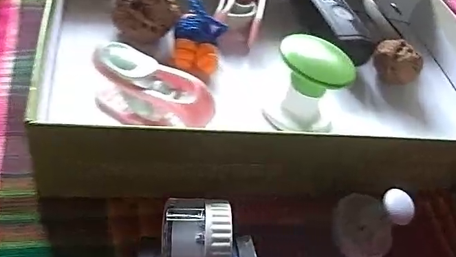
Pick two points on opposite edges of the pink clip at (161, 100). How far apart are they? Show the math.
Physical size ≈ 4.4 cm
Edge pixels: (98, 70), (207, 123)
Size in pixels = √((207 - 98)² + (123 - 70)²) = 121 px
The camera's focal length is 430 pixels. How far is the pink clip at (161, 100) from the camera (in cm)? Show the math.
Distance from the camera = focal length · physical size / size in pixels = 430 · 4.4 / 121 = 15.6 cm
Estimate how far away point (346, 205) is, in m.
0.143
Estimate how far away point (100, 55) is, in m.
0.150
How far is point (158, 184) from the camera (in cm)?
13.5
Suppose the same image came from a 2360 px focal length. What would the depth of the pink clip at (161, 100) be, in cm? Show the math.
Distance from the camera = focal length · physical size / size in pixels = 2360 · 4.4 / 121 = 85.8 cm
